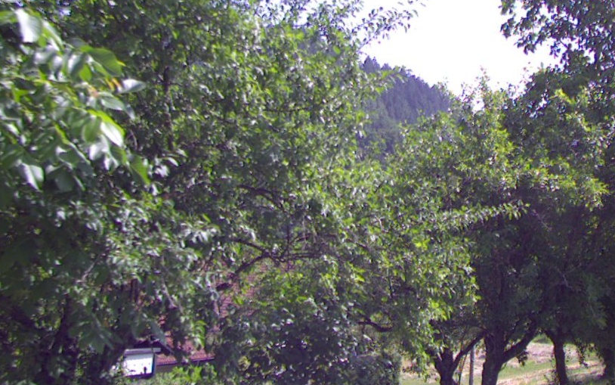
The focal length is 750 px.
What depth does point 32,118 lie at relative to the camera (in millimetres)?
3655

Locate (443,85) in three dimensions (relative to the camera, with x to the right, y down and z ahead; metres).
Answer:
(1.83, -1.37, 10.03)

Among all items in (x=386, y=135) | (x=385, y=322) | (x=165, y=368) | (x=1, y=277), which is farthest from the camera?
(x=165, y=368)

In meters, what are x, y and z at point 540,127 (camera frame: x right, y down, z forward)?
(3.06, -0.81, 9.77)

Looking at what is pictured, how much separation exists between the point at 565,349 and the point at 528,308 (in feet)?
30.6

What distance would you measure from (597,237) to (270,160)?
282 inches

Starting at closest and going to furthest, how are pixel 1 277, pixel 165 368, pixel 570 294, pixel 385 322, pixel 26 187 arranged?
1. pixel 26 187
2. pixel 1 277
3. pixel 385 322
4. pixel 570 294
5. pixel 165 368

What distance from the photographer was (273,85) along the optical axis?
5853 millimetres

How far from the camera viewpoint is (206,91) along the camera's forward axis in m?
5.73

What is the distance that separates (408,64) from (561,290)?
639 cm

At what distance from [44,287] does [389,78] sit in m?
2.68

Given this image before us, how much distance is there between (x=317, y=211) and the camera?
240 inches

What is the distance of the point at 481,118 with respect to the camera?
9.38 meters

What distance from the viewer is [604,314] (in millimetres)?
9352

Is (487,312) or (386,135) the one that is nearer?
(386,135)

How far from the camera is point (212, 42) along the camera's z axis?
201 inches

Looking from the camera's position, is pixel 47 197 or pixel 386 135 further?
pixel 386 135

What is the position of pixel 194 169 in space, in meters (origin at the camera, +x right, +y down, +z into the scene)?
(-0.86, -0.16, 5.78)

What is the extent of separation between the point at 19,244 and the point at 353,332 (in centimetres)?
329

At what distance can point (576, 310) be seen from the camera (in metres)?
10.0

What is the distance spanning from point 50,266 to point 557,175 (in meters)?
5.97

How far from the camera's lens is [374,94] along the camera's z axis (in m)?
6.03

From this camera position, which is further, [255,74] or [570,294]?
[570,294]
